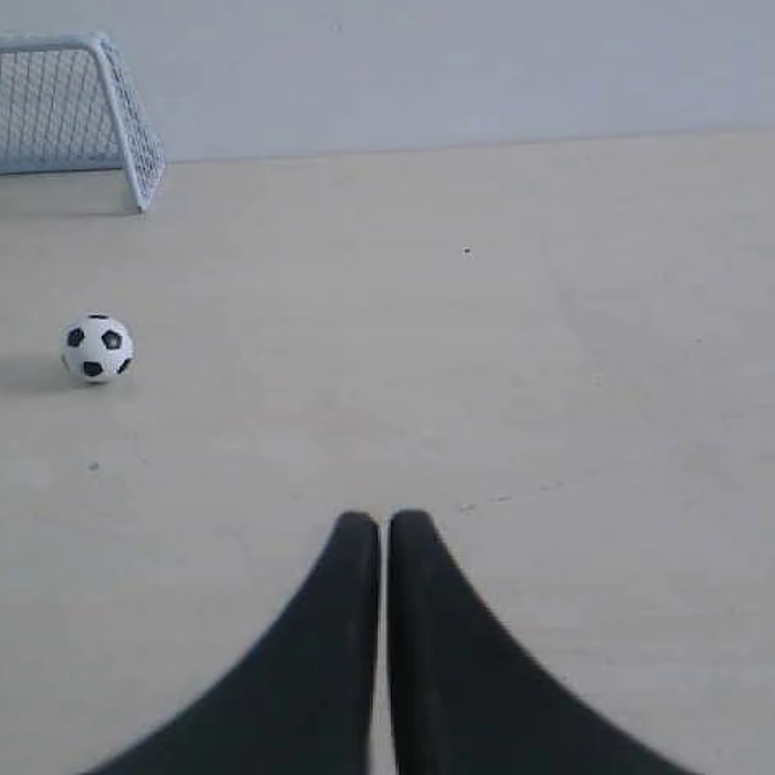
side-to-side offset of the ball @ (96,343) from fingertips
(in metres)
Looks like 0.149 metres left.
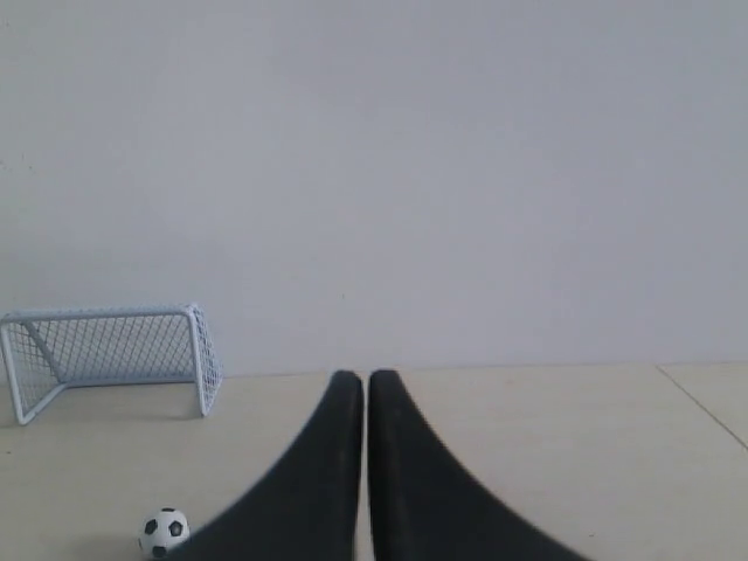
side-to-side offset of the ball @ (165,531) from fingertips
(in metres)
Looks like 0.147 metres left.
